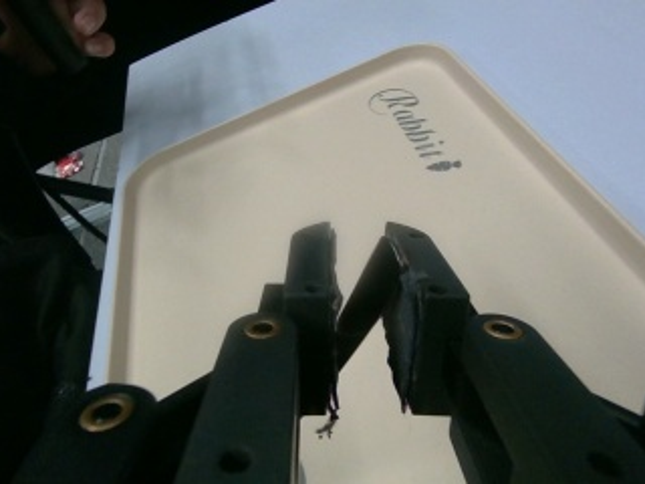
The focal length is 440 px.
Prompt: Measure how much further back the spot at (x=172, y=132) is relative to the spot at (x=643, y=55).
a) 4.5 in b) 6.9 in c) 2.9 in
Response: a

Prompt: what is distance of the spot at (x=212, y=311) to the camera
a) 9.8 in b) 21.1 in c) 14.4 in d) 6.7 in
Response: a

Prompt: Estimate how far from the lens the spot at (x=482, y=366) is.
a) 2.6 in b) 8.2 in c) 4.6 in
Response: a

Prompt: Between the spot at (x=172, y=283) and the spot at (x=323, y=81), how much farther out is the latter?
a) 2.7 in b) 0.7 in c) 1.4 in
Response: a

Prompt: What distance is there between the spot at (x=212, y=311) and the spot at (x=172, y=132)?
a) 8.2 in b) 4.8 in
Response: a

